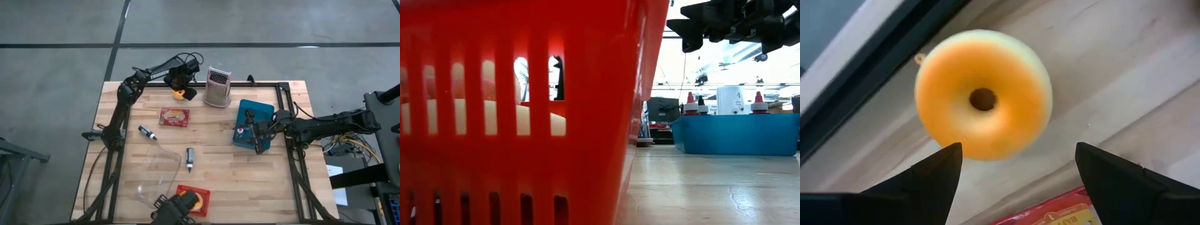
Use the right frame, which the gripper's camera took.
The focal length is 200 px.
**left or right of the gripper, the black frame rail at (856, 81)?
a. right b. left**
b. left

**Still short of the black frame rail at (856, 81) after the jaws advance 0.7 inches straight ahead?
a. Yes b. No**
a. Yes

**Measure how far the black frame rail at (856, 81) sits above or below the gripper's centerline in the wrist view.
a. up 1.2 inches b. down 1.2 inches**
a. up 1.2 inches

